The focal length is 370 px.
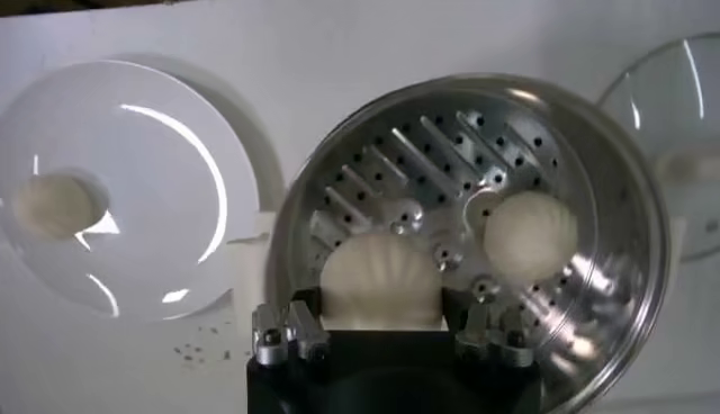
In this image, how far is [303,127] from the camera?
17.90 inches

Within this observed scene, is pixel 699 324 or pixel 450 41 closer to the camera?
pixel 450 41

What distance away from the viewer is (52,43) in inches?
16.57

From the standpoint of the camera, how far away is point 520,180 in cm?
32.7

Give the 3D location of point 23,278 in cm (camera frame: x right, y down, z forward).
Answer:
(-45.0, 8.8, 48.9)

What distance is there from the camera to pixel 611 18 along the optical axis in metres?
0.437

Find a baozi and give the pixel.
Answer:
(380,284)

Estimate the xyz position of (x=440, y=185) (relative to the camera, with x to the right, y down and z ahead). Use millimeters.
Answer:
(67, -23, 326)

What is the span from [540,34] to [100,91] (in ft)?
1.695

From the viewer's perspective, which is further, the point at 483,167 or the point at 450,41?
the point at 450,41

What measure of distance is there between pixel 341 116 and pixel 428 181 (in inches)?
6.98

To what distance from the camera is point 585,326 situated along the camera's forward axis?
0.332m

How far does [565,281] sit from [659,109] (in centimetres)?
28.5

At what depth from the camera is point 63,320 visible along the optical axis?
506 mm

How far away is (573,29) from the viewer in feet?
1.440

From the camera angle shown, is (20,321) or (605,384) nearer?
(605,384)

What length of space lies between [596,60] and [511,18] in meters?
0.119

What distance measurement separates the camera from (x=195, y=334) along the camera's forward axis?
0.518 m
